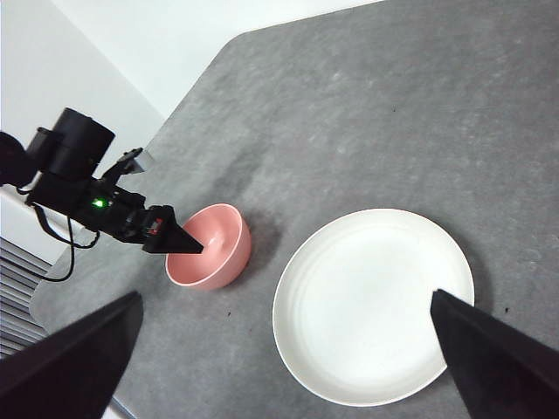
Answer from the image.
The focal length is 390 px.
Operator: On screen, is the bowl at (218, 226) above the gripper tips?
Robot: Yes.
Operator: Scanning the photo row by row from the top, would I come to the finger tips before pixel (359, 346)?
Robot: Yes.
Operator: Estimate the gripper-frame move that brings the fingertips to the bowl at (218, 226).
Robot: 96 mm to the left, 154 mm down, 408 mm forward.
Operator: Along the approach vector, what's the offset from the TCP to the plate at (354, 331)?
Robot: 213 mm.
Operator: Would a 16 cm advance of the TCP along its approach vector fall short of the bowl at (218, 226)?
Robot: Yes.
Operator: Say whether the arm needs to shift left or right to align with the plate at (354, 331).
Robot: Right.
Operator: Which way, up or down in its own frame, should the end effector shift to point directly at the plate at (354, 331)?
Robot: Down.
